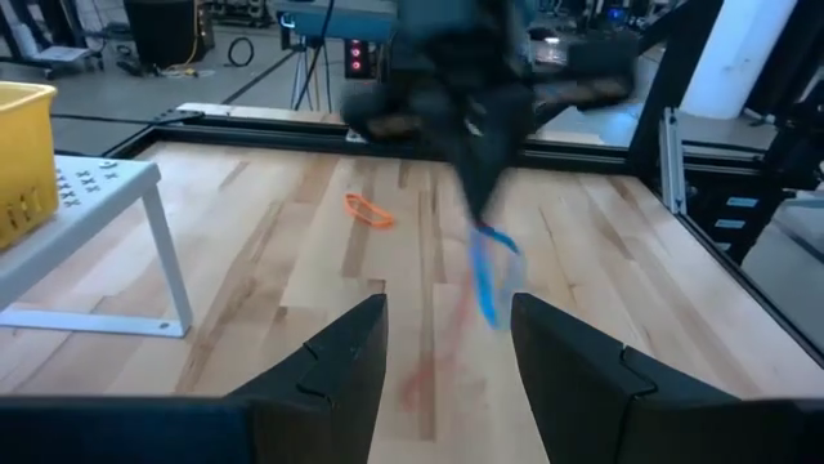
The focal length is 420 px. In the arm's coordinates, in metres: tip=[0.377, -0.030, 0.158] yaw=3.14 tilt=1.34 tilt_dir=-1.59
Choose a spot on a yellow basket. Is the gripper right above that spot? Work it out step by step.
Yellow basket: pixel (30, 201)
Going straight down, the gripper lands: below the image
Gap right in the image ≈ -0.179 m
Gap up in the image ≈ 0.079 m
Image right, in the arm's axes = (cos(yaw), sin(yaw)) = (cos(3.14), sin(3.14)) = (-1.000, 0.002)
Image up, in the arm's axes = (-sin(yaw), cos(yaw)) = (-0.002, -1.000)
Move = gap right · image right + gap up · image up = -0.179 · (-1.000, 0.002) + 0.079 · (-0.002, -1.000) = (0.179, -0.079) m
New position = tip + move = (0.377, -0.030) + (0.179, -0.079) = (0.556, -0.109) m
Distance to move = √(0.179² + (-0.079)²) = 0.196 m
Lined up (within 0.02 m)? 0.196 ≥ 0.02, so no
